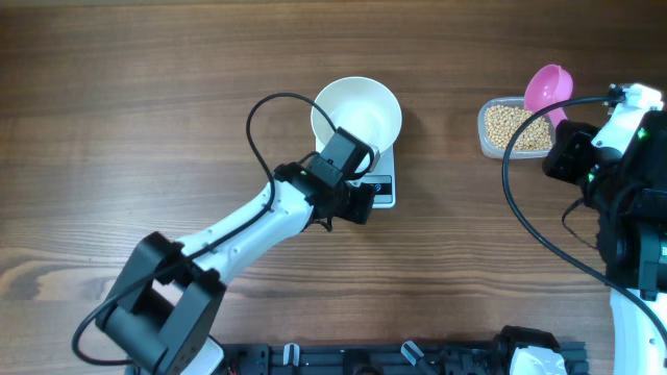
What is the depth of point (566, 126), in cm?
62.2
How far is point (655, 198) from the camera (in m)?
0.443
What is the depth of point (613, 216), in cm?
45.4
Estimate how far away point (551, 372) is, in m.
0.621
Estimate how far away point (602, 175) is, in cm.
52.1
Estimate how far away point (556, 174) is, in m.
0.574
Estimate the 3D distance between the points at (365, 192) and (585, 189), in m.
0.320
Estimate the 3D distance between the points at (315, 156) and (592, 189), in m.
0.341
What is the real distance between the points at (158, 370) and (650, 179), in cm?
48.8
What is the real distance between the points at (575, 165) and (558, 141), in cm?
8.2
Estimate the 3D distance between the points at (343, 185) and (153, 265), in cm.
34.1
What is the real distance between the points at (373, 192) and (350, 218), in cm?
5.6
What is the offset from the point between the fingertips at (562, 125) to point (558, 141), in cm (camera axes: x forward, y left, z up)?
-1.7, 1.4, -2.3
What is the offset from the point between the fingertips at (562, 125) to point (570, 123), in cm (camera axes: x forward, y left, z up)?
-3.3, 0.5, -0.2
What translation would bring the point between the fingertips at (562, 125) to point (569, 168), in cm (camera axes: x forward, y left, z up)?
-7.8, 2.9, -6.1
